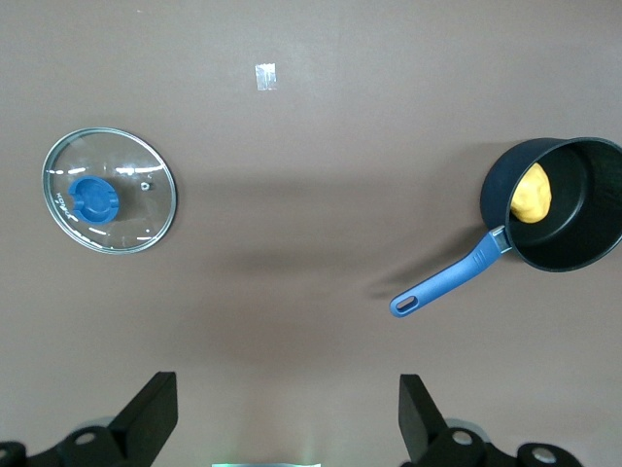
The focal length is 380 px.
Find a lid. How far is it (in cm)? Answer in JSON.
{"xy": [109, 185], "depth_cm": 45.0}
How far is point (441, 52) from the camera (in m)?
0.473
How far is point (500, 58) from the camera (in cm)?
47.9
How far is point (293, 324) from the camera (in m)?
0.583
